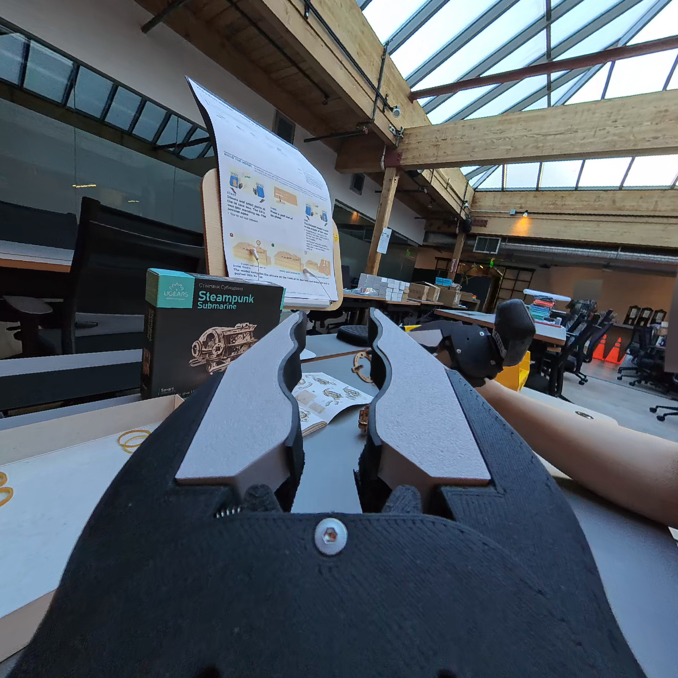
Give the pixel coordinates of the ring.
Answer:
(361, 363)

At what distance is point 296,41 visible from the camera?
2932mm

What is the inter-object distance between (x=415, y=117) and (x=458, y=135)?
1047mm

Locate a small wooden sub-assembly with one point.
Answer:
(364, 418)

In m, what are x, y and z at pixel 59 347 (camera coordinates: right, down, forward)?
(-0.991, 0.031, 1.010)

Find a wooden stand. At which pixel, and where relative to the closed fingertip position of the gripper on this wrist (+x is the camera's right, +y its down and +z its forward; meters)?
(213, 225), offset (-0.203, -0.171, 0.310)

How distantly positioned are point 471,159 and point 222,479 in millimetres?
5094

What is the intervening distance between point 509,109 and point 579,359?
14.366 ft

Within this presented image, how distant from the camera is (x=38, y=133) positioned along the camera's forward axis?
275.9cm

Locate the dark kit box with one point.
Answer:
(209, 330)

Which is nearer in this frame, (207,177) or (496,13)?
(207,177)

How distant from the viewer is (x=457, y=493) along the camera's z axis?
0.060 m

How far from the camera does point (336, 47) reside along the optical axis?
328.9 cm

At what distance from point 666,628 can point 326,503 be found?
0.276m

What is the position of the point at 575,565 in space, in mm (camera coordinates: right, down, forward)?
(41, 40, 50)

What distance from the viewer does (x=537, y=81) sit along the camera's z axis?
13.949 ft

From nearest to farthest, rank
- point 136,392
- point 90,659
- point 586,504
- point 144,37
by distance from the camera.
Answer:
point 90,659
point 586,504
point 136,392
point 144,37

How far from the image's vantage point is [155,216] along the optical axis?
3581mm

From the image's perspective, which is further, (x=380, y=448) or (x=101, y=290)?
(x=101, y=290)

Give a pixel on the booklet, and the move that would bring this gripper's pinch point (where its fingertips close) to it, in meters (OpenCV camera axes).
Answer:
(330, 398), offset (-0.013, 0.110, 0.305)

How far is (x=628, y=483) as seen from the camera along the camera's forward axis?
1.105 feet

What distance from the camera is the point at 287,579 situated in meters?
0.045
